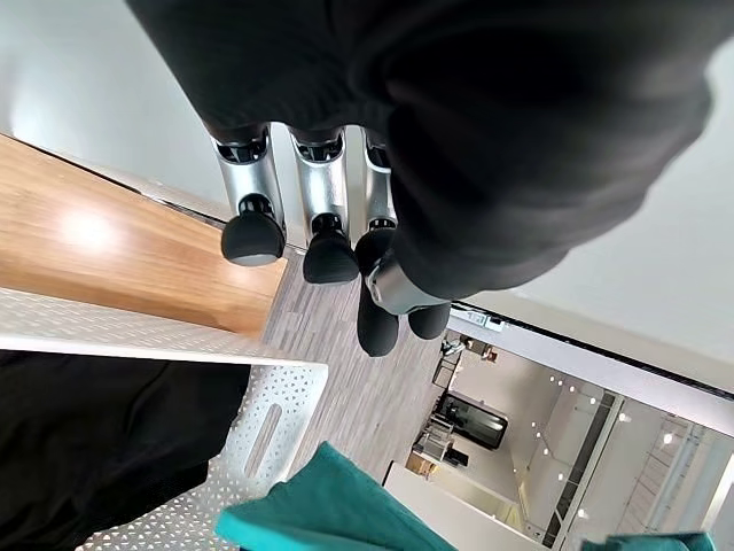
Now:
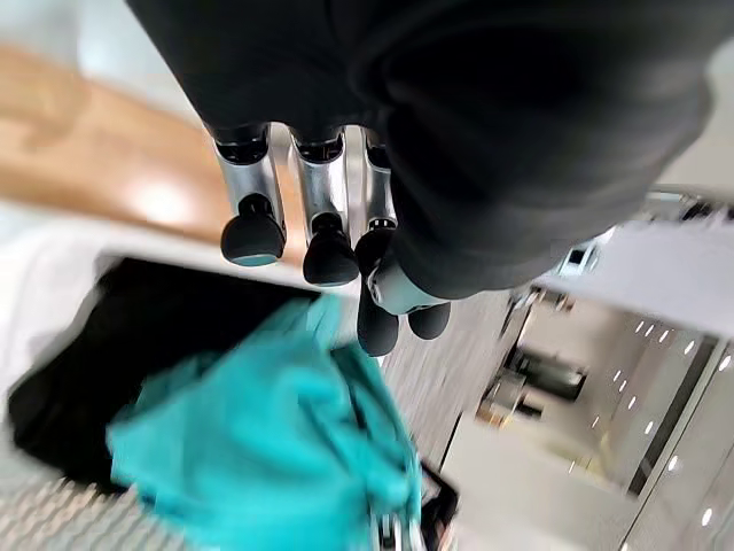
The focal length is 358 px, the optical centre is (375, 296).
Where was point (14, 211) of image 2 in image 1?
out of view
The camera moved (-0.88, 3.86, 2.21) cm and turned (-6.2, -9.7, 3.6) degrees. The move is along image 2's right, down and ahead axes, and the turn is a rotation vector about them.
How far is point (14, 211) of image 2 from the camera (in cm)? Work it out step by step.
In image 1: out of view, so can't triangulate
Estimated depth ≈ 25.3 cm
